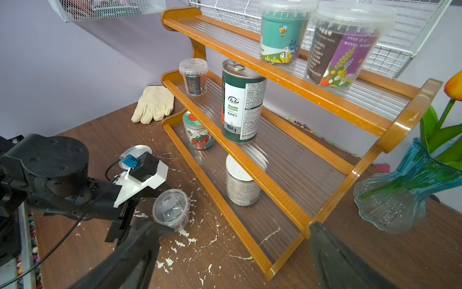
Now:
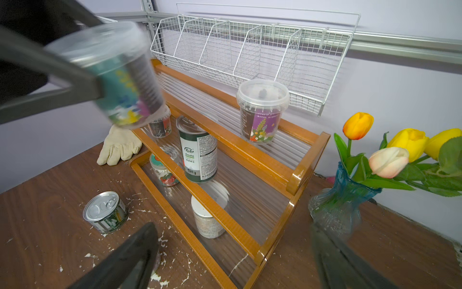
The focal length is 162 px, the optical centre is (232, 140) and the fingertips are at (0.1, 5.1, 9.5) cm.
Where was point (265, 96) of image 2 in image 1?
[361, 13]
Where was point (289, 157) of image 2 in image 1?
[378, 108]
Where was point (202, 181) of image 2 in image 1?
[241, 141]
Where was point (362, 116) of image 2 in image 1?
out of view
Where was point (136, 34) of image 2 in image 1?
out of view
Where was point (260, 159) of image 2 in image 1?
[339, 103]
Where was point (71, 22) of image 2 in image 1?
out of view
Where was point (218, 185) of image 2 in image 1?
[255, 150]
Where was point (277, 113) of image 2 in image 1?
[376, 38]
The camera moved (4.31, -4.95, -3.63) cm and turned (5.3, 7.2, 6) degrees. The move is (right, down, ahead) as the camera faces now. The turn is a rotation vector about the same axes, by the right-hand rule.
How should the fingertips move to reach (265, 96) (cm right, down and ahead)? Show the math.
In image 1: (361, 13)
Lens distortion: small
With the camera's turn undone = (361, 13) rotated by (-5.3, -7.2, -6) degrees = (313, 34)
Parallax in y = 34 − 96 = -62 px
Pixels from centre = 34 − 140 = -106 px
Depth = (focal length × move down − pixels from centre × move ahead) / parallax = (162 × (-4.95) − (-106) × (-3.63)) / (-62) = (-801.9 − 384.78) / (-62) = -1186.68 / (-62) = 19.1 cm
Right of the camera ≈ 4.0 cm
Down from the camera ≈ -4.8 cm
Offset = (right, down, depth) − fingertips = (4.0, -4.8, 19.1) − (0.1, 5.1, 9.5) = (3.9, -9.9, 9.6) cm
Between the fingers? no
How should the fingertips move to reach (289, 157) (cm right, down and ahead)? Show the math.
In image 1: (378, 108)
Lens distortion: small
With the camera's turn undone = (378, 108) rotated by (-5.3, -7.2, -6) degrees = (340, 113)
Parallax in x = 340 − 289 = 51 px
Pixels from centre = 340 − 232 = 108 px
Depth = (focal length × move right − pixels from centre × move ahead) / parallax = (162 × 4.31 − 108 × (-3.63)) / 51 = (698.22 − (-392.04)) / 51 = 1090.26 / 51 = 21.4 cm
Right of the camera ≈ 7.6 cm
Down from the camera ≈ 2.1 cm
Offset = (right, down, depth) − fingertips = (7.6, 2.1, 21.4) − (0.1, 5.1, 9.5) = (7.5, -3.0, 11.9) cm
Between the fingers? no
